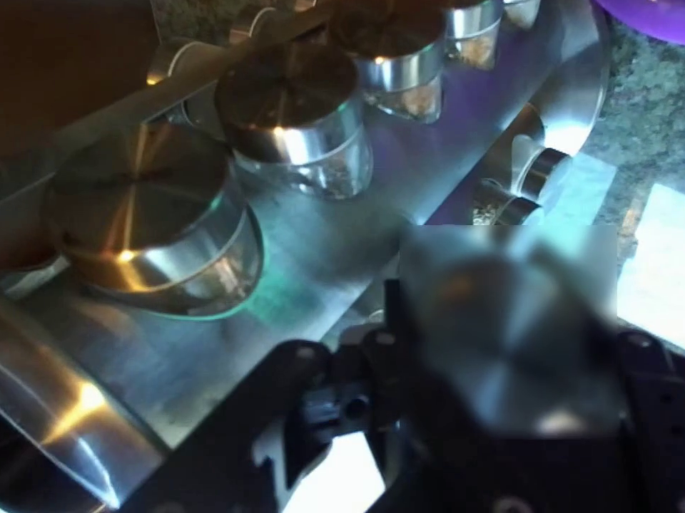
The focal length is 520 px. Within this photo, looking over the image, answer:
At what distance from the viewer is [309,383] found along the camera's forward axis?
0.358 feet

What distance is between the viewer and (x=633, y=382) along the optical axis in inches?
3.79

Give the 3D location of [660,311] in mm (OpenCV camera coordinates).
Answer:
(264, 46, 418)

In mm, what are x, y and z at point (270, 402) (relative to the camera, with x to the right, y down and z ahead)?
(-14, 28, 101)

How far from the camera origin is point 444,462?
7.7 cm

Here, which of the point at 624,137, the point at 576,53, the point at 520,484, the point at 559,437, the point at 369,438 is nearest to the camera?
the point at 520,484

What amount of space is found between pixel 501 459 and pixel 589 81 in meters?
0.301

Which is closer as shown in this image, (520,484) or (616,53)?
(520,484)

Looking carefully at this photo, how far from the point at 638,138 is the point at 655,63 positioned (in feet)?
0.170

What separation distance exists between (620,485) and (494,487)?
26 millimetres

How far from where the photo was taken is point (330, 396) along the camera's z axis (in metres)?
0.115

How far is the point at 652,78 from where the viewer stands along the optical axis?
313 millimetres

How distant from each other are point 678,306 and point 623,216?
0.308ft

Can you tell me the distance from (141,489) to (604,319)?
10.8 cm

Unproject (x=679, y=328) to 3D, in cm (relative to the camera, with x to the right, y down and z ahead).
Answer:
(28.1, 6.0, 41.8)

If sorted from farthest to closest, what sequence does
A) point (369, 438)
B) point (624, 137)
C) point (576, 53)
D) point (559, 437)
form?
point (624, 137), point (576, 53), point (369, 438), point (559, 437)

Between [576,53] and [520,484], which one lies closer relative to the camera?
[520,484]

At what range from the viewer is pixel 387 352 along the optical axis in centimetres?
11.9

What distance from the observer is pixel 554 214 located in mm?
417

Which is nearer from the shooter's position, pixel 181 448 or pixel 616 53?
pixel 181 448

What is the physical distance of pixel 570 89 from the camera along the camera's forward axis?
0.314 m

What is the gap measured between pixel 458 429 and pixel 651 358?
0.187 ft

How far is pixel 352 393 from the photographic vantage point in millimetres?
117
